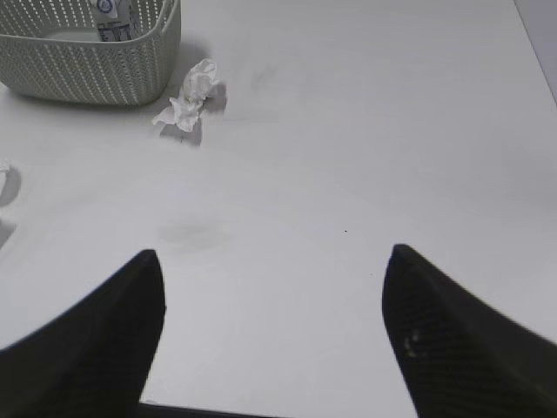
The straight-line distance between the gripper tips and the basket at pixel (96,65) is 36.1 centimetres.
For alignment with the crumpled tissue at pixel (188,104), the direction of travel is left.
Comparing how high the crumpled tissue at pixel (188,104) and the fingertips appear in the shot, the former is higher.
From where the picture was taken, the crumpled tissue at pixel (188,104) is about 45.2 centimetres away.
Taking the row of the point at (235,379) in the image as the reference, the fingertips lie above it.
